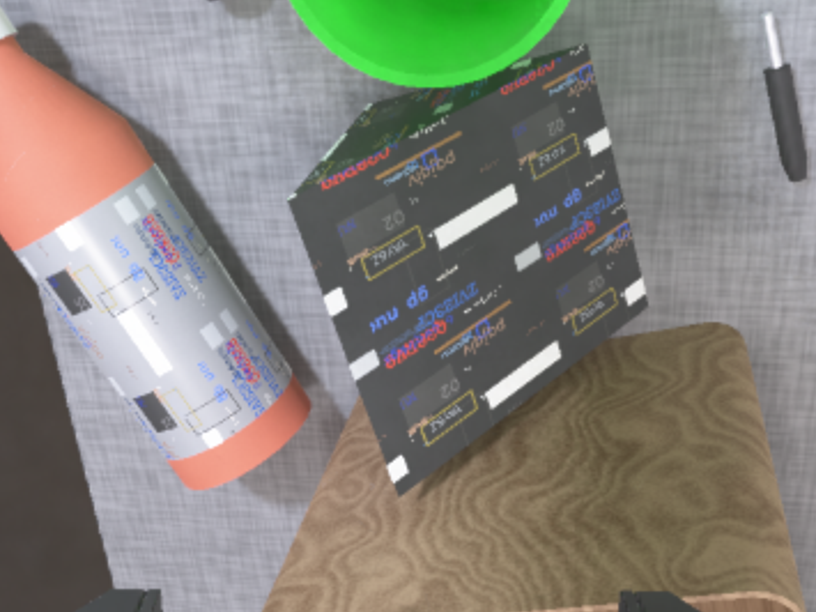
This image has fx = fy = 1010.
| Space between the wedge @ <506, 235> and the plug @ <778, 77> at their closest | 2.1 inches |
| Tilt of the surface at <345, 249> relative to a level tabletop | 52° |
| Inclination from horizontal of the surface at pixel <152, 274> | 46° |
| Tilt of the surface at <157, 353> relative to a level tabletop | 18° |
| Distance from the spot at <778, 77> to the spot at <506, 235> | 3.9 inches |
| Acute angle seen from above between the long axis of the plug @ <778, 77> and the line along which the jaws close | 70° |
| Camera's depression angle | 62° |
